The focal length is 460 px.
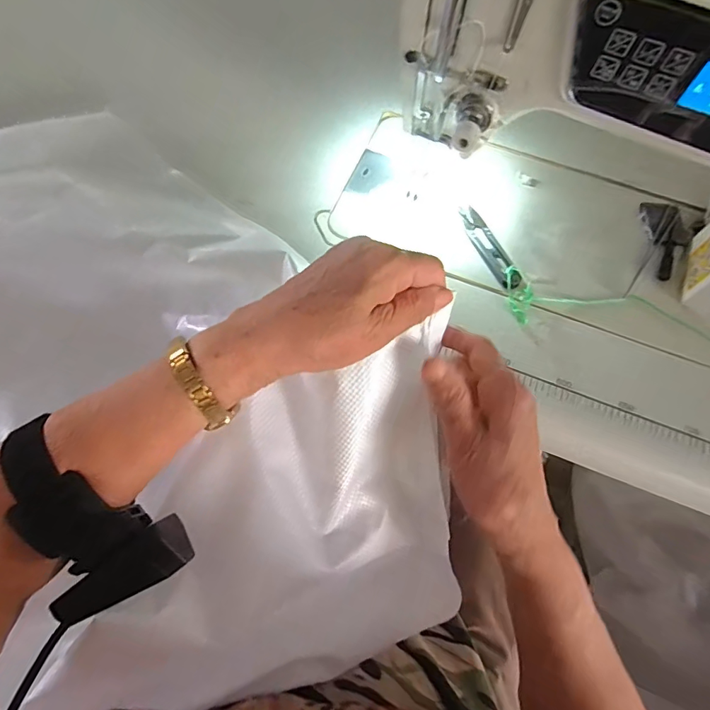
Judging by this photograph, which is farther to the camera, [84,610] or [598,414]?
[598,414]

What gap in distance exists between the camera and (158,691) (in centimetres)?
28.0

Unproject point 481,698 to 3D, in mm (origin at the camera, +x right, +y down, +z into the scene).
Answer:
(107, 288, 386)

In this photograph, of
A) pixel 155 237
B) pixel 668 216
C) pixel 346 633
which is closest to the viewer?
pixel 346 633

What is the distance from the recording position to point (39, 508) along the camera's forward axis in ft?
0.727

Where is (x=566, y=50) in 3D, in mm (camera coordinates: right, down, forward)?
(122, -176, 265)

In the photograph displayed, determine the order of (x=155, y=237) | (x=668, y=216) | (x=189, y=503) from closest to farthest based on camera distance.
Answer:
(x=189, y=503) → (x=155, y=237) → (x=668, y=216)

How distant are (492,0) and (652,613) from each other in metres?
0.804

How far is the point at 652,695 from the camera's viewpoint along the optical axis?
0.666 m

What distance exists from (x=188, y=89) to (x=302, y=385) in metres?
0.723

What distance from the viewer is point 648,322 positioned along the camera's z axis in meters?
0.388

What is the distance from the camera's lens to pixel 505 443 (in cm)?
25.8

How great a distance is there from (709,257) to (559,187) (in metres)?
0.140

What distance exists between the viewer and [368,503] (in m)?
0.329

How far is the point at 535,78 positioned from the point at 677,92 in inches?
3.07

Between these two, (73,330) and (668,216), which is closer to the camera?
(73,330)

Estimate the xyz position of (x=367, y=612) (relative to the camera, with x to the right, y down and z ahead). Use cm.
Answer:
(0.9, 18.3, 32.7)

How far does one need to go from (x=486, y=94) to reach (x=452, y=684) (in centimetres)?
44.5

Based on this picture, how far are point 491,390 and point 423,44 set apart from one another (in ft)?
0.733

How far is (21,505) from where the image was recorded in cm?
21.8

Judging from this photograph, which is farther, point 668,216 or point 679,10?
point 668,216

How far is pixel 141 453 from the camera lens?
234mm

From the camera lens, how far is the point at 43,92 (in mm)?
621
